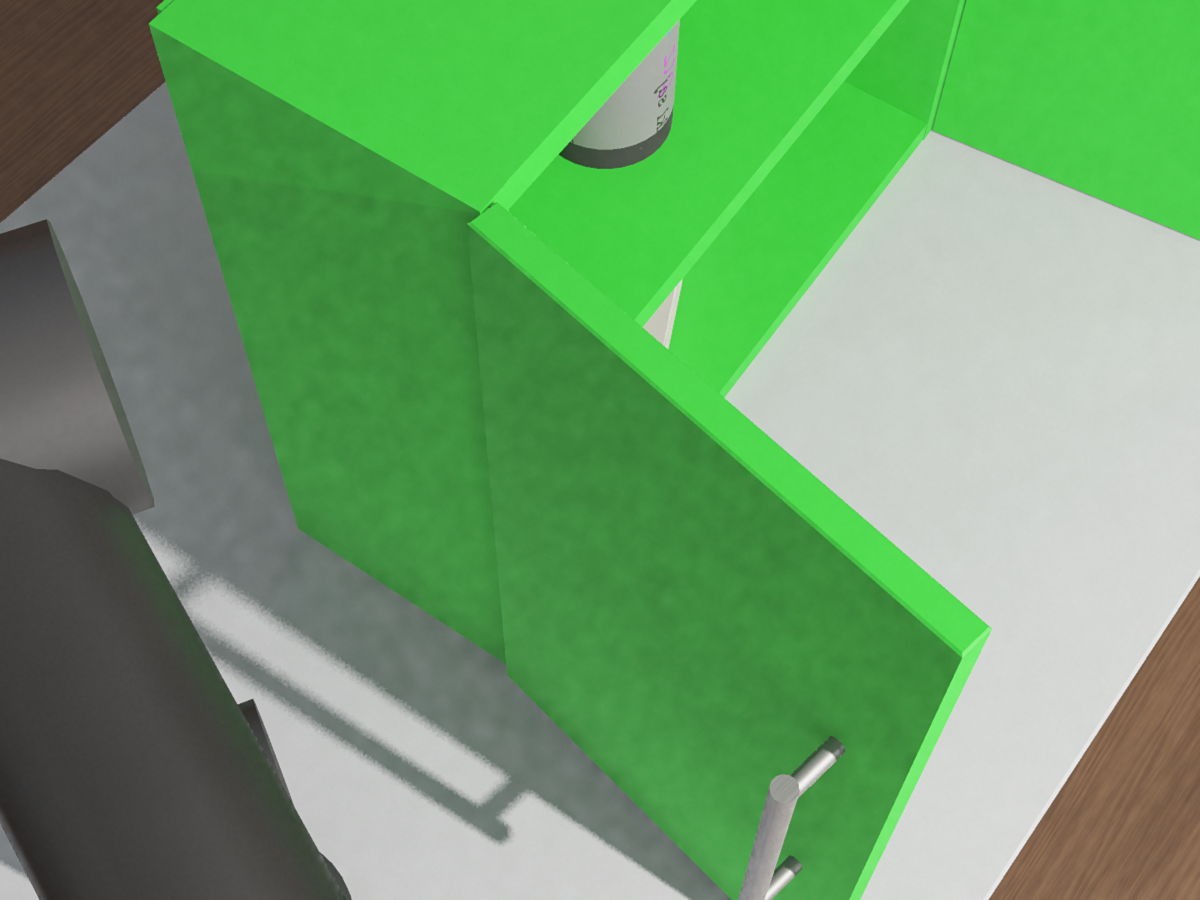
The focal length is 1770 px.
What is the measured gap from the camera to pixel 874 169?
112.1cm

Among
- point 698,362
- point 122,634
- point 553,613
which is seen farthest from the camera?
point 698,362

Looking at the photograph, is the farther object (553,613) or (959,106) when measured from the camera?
(959,106)

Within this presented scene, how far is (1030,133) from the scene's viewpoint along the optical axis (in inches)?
43.79

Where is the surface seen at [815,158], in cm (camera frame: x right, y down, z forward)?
(13.7, -18.5, 112.5)

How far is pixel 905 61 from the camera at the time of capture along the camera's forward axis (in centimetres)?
110.9

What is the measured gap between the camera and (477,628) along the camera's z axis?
94.9cm

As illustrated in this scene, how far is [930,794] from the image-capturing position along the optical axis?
36.67 inches

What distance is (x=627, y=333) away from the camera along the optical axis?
0.590 metres

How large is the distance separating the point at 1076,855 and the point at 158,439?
1.121m

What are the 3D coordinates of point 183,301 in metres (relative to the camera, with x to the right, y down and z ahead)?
(-0.255, -0.091, 1.084)

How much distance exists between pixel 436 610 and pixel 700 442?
41.6cm

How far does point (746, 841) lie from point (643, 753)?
0.069 metres

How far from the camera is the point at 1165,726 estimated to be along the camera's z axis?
1.844 meters

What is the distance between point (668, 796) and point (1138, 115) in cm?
50.4

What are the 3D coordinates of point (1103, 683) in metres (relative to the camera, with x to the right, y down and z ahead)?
(0.274, 0.127, 0.964)

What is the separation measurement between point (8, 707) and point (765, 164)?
583mm

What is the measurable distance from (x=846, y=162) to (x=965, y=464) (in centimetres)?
21.9

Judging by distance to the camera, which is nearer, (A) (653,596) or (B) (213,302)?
(A) (653,596)

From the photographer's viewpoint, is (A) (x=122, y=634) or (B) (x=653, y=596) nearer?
(A) (x=122, y=634)

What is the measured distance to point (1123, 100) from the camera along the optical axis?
105.3cm

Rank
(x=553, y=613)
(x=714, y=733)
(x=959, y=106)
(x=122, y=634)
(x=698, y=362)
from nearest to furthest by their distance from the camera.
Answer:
(x=122, y=634), (x=714, y=733), (x=553, y=613), (x=698, y=362), (x=959, y=106)

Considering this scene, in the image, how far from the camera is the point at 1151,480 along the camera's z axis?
40.46 inches
